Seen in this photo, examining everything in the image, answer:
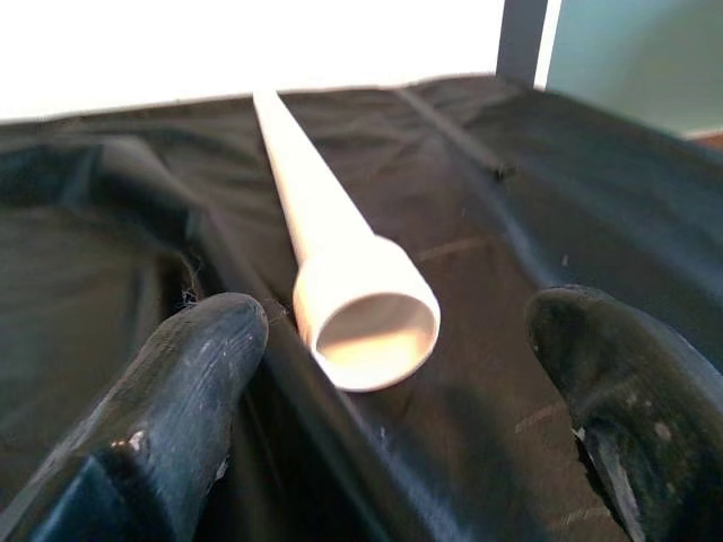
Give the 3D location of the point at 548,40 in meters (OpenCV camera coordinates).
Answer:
(0.256, -0.304, 0.613)

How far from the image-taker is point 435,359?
14.0 cm

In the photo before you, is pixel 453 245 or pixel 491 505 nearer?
pixel 491 505

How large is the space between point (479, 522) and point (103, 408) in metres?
0.08

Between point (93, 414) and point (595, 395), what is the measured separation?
7.7 centimetres

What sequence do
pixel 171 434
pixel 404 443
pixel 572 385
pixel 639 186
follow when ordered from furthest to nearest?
pixel 639 186 → pixel 404 443 → pixel 572 385 → pixel 171 434

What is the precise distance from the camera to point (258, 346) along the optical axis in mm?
95

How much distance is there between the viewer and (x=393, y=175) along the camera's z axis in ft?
0.88

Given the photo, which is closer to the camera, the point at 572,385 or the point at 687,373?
the point at 687,373

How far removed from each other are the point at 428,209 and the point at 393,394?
11.4 cm

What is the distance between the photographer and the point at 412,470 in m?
0.11

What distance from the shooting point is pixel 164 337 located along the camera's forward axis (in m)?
0.07

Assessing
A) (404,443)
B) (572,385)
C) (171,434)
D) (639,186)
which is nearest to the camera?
(171,434)

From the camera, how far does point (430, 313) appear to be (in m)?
0.14

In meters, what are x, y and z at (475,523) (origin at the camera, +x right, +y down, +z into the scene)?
(0.025, 0.056, 0.098)

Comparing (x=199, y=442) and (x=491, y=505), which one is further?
(x=491, y=505)

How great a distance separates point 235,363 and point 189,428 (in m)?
0.02

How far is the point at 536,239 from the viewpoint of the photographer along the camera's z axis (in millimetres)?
203

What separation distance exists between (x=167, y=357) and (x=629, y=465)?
71 mm

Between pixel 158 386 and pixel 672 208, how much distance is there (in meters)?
0.26

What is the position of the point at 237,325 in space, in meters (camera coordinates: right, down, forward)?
(-0.023, 0.012, 0.086)

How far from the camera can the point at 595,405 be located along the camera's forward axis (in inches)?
2.98

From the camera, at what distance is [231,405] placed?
0.08 metres
